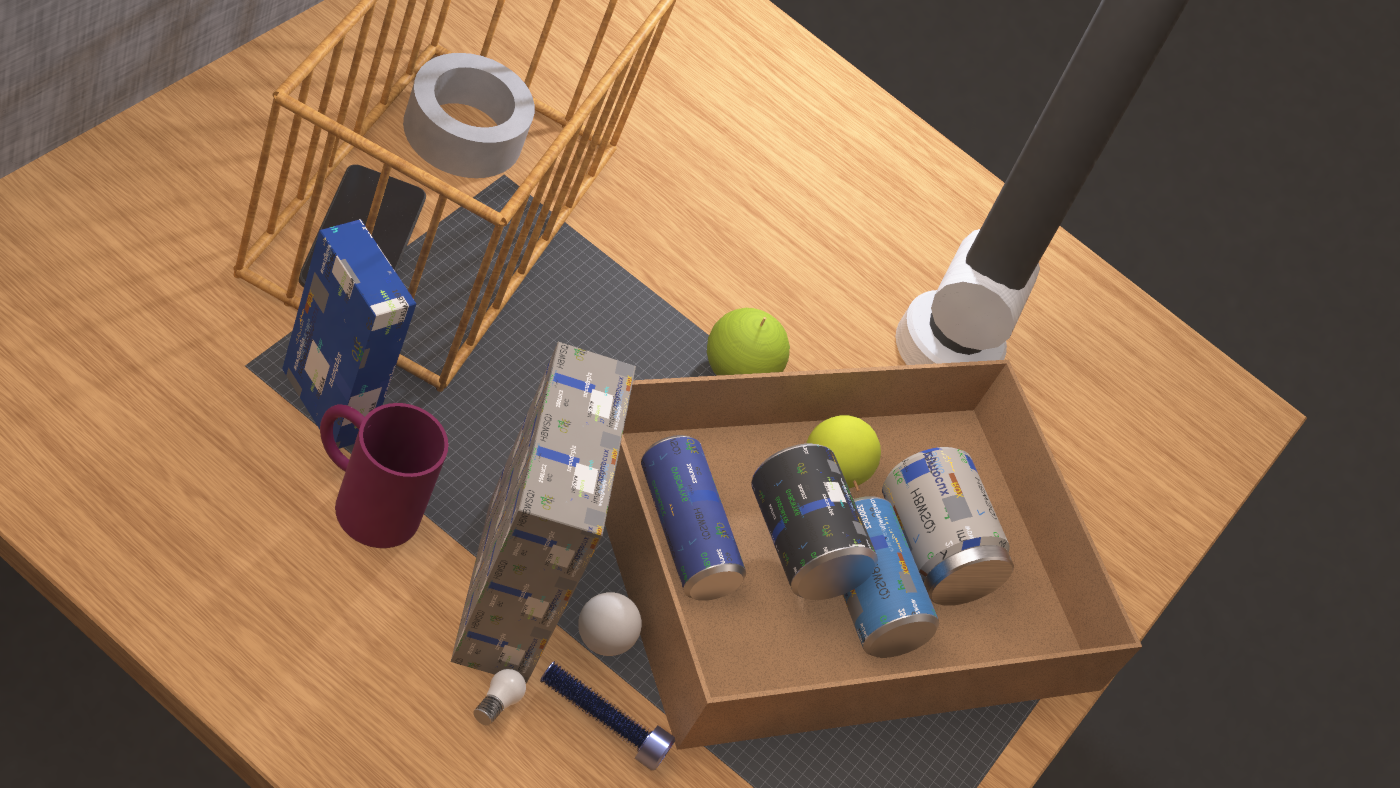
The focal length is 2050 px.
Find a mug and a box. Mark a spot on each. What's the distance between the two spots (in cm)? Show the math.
Mug: pixel (378, 490), depth ≈ 155.7 cm
Box: pixel (545, 512), depth ≈ 142.1 cm
Gap across the image ≈ 13.7 cm
Depth gap = 155.7 - 142.1 = 13.6 cm
Distance = √(gap across the image² + depth gap²) = √(13.7² + 13.6²) = 19.3 cm
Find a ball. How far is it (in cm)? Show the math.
Position in the image: (609, 624)
Edges: (609, 592), (609, 655)
Span in pixels = 655 - 592 = 63 px
Physical span ≈ 4.9 cm
Distance from the camera = focal length · physical span / span in pixels = 2050 · 4.9 / 63 = 159.4 cm
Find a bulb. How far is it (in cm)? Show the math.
Position in the image: (500, 695)
Edges: (486, 725), (516, 671)
Span in pixels = √((516 - 486)² + (725 - 671)²) = 62 px
Physical span ≈ 4.7 cm
Distance from the camera = focal length · physical span / span in pixels = 2050 · 4.7 / 62 = 155.4 cm
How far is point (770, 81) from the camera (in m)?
2.10
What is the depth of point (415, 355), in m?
1.74
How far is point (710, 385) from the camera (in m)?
1.74
